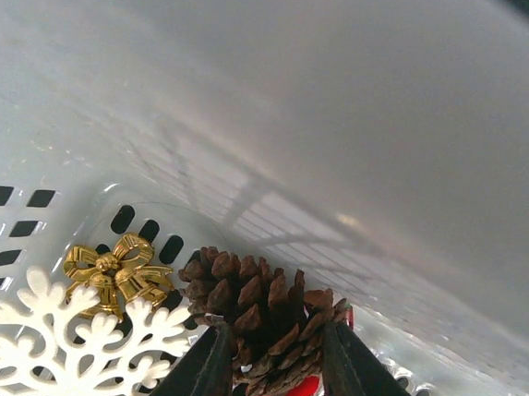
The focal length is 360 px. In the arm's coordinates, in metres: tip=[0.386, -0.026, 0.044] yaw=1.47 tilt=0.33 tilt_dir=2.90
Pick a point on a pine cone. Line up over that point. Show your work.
Pine cone: pixel (277, 321)
Spot straight below the gripper: (276, 339)
Error right in the picture ≈ 0.000 m
Error up in the picture ≈ 0.004 m
Picture right, in the arm's axes = (cos(yaw), sin(yaw)) = (cos(1.47), sin(1.47)) = (0.101, 0.995)
Picture up, in the arm's axes = (-sin(yaw), cos(yaw)) = (-0.995, 0.101)
Move = error right · picture right + error up · picture up = 0.000 · (0.101, 0.995) + 0.004 · (-0.995, 0.101) = (-0.004, 0.000) m
Goal = tip + move = (0.386, -0.026) + (-0.004, 0.000) = (0.382, -0.026) m
Distance to move = √((-0.004)² + 0.000²) = 0.004 m
Lined up before the move (within 0.02 m)? 0.004 < 0.02, so yes
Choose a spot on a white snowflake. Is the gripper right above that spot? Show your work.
White snowflake: pixel (78, 386)
Spot straight below the gripper: (276, 339)
Error right in the picture ≈ -0.061 m
Error up in the picture ≈ -0.020 m
Picture right, in the arm's axes = (cos(yaw), sin(yaw)) = (cos(1.47), sin(1.47)) = (0.101, 0.995)
Picture up, in the arm's axes = (-sin(yaw), cos(yaw)) = (-0.995, 0.101)
Move = error right · picture right + error up · picture up = -0.061 · (0.101, 0.995) + (-0.020) · (-0.995, 0.101) = (0.014, -0.063) m
Goal = tip + move = (0.386, -0.026) + (0.014, -0.063) = (0.400, -0.089) m
Distance to move = √(0.014² + (-0.063)²) = 0.065 m
Lined up (within 0.02 m)? 0.065 ≥ 0.02, so no
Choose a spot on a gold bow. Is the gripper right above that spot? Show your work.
Gold bow: pixel (111, 271)
Spot straight below the gripper: (276, 339)
Error right in the picture ≈ -0.054 m
Error up in the picture ≈ 0.013 m
Picture right, in the arm's axes = (cos(yaw), sin(yaw)) = (cos(1.47), sin(1.47)) = (0.101, 0.995)
Picture up, in the arm's axes = (-sin(yaw), cos(yaw)) = (-0.995, 0.101)
Move = error right · picture right + error up · picture up = -0.054 · (0.101, 0.995) + 0.013 · (-0.995, 0.101) = (-0.018, -0.052) m
Goal = tip + move = (0.386, -0.026) + (-0.018, -0.052) = (0.368, -0.078) m
Distance to move = √((-0.018)² + (-0.052)²) = 0.055 m
Lined up (within 0.02 m)? 0.055 ≥ 0.02, so no
